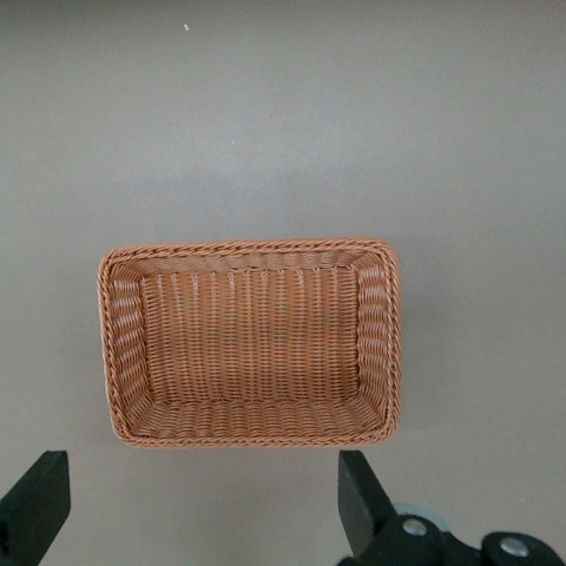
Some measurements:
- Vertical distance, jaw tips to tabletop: 16.5 in.
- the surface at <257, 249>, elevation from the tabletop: 2.1 in.
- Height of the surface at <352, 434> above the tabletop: 2.4 in.
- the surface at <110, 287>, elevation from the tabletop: 2.2 in.
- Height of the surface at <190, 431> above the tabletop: 1.9 in.
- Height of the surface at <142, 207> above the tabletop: 0.0 in.
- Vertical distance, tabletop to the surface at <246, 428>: 1.8 in.
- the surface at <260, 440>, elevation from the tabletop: 2.6 in.
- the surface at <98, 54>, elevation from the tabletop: 0.0 in.
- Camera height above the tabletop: 22.6 in.
